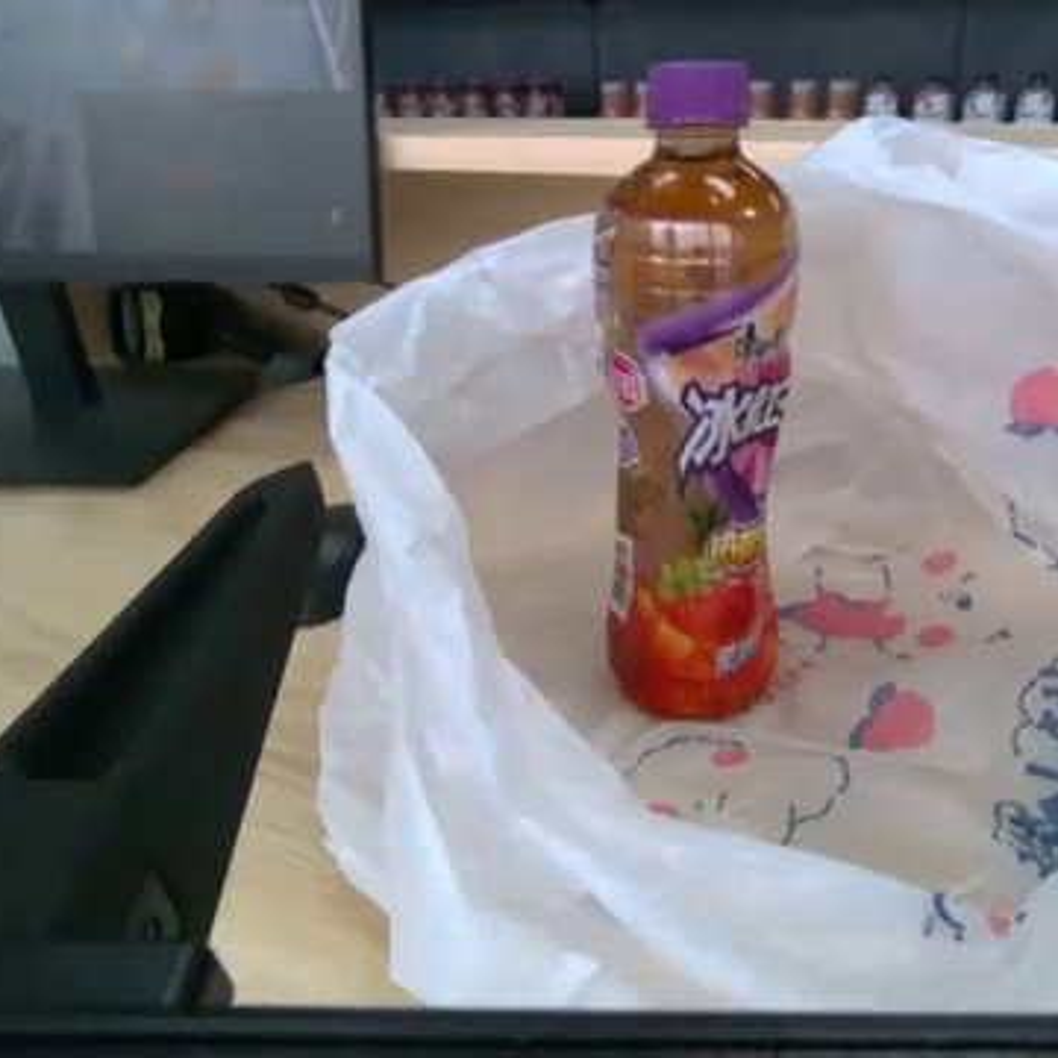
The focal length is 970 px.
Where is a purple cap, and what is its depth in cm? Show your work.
Location: (700, 89)
Edge pixels: (650, 95), (747, 95)
Size in the image = 747 - 650 = 97 px
Physical size ≈ 2.8 cm
Depth = focal length × physical size / size in the image = 970 × 2.8 / 97 = 28.0 cm
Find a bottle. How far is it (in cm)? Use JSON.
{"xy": [692, 245], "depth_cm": 28.4}
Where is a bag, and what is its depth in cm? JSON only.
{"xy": [903, 847], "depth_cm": 29.8}
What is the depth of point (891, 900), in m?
0.257
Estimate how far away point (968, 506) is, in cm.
41.5
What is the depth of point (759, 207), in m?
0.285
